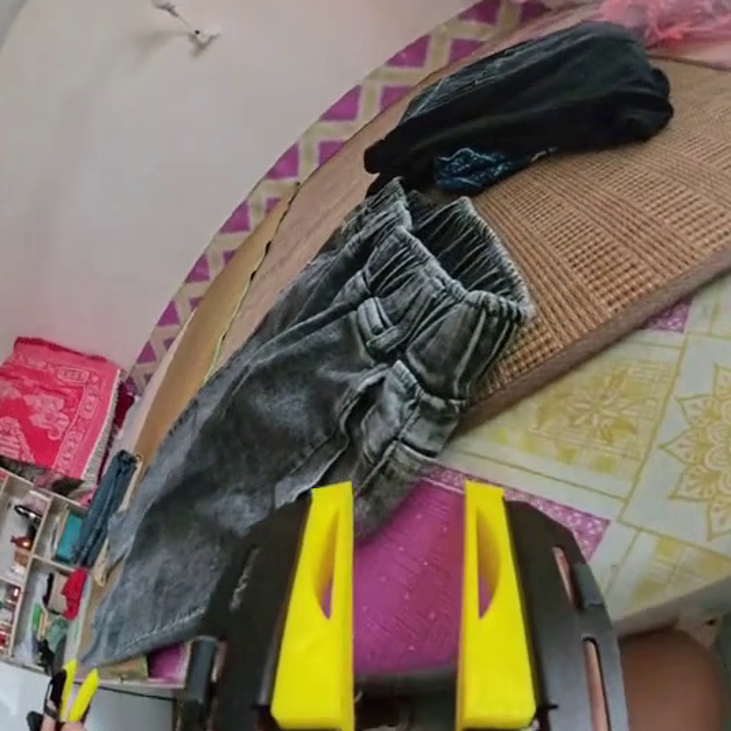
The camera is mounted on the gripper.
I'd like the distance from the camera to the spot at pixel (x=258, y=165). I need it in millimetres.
2273
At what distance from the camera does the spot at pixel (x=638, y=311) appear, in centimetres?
23.6
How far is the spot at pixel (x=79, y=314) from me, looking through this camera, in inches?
112.2
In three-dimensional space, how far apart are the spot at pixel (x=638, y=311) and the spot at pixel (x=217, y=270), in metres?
2.820
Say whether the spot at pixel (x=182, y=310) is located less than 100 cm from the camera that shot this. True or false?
false
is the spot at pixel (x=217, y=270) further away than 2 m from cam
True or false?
true
